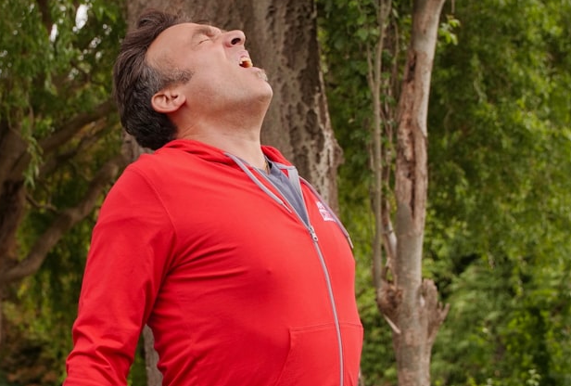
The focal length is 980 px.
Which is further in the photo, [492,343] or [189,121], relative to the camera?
[492,343]

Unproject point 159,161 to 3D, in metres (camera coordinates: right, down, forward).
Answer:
(-0.24, -0.06, 1.86)

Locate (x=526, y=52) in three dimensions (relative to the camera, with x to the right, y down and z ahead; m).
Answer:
(2.00, -1.17, 8.22)

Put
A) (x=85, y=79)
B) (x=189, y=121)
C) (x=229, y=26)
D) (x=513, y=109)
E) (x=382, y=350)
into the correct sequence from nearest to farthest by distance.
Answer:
(x=189, y=121)
(x=229, y=26)
(x=513, y=109)
(x=85, y=79)
(x=382, y=350)

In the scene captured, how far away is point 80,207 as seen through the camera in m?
11.0

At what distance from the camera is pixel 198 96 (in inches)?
80.7

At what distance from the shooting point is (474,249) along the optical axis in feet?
32.5

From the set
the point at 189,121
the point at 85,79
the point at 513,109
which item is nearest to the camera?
the point at 189,121

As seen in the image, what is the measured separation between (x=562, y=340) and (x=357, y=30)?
151 inches

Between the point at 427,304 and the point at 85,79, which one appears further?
the point at 85,79

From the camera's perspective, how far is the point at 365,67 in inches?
208

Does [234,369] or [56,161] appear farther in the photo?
[56,161]

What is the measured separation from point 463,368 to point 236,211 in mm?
13220

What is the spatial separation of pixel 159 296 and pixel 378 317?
1570cm

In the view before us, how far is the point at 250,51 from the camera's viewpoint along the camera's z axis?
13.5ft

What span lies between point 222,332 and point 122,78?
2.28ft

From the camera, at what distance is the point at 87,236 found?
1236cm

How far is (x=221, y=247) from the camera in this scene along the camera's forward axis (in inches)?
69.7

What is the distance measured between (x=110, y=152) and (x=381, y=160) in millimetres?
7122

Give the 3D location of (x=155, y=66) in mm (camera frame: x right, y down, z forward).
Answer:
(-281, -273, 2088)

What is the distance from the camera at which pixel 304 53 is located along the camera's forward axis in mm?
4190

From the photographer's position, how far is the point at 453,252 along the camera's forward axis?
16.4 metres

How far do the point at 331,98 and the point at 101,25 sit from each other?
2.55 meters
